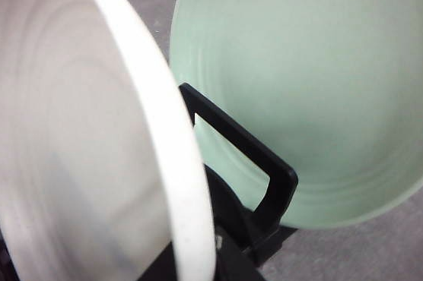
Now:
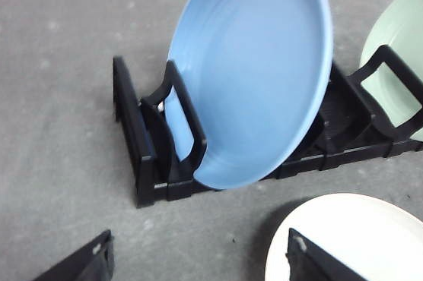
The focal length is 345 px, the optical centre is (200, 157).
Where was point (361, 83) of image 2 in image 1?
hidden
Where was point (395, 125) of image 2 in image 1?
[252, 209]
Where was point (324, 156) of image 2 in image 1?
out of view
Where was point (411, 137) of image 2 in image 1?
[280, 223]
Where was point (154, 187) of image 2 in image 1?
out of view
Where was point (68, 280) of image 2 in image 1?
on the gripper
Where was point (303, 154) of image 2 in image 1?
out of view
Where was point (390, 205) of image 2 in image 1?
out of view
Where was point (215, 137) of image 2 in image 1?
out of view
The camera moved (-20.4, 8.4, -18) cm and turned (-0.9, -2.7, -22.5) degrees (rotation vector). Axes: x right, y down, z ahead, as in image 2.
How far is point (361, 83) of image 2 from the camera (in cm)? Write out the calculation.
Match in image 1: hidden, so can't triangulate
Depth ~ 45.6 cm
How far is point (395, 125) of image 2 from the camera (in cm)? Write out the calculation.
Match in image 1: (252, 209)
Lens distortion: small
With the camera's turn undone = (252, 209) rotated by (0.9, 2.7, 22.5) degrees = (245, 223)
Disparity in x = 245 - 395 = -150 px
Pixels from centre = 245 - 200 = 45 px
Depth = (focal length * move right - pixels from centre * move ahead) / disparity = (345 * (-20.4) - 45 * (-18)) / (-150) = (-7038 - (-810)) / (-150) = -6228 / (-150) = 41.5 cm
